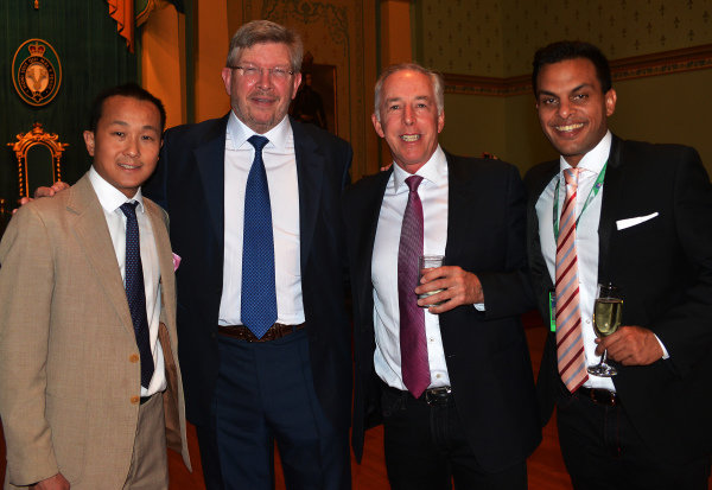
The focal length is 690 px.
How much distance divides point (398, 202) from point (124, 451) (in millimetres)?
1118

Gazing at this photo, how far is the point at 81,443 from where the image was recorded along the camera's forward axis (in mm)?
1900

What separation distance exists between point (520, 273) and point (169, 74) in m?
6.30

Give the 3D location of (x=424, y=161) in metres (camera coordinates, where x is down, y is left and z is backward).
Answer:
(-0.27, -0.22, -2.23)

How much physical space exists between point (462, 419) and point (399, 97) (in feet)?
3.36

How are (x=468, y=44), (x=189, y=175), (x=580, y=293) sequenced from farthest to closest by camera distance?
(x=468, y=44) > (x=189, y=175) > (x=580, y=293)

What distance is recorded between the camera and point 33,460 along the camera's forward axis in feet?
5.85

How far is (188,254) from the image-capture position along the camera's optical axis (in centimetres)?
233

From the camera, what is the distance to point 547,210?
85.4 inches

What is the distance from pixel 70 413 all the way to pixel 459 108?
981 cm

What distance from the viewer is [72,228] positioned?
1891 mm

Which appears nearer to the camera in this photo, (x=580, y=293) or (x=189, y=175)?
(x=580, y=293)

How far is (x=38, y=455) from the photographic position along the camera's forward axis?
1.79 metres

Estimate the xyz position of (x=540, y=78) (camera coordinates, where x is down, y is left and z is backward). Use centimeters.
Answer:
(-52, -57, -215)

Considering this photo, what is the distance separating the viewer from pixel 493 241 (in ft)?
6.98

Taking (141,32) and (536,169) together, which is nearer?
(536,169)

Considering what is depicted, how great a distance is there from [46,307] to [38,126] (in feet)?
19.2

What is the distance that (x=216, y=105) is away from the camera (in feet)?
25.9

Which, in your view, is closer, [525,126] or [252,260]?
[252,260]

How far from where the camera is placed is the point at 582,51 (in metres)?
2.07

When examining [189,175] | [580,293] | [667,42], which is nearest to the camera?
[580,293]

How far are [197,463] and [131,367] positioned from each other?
2272mm

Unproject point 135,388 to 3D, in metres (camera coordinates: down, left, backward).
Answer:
(0.40, 0.62, -1.94)
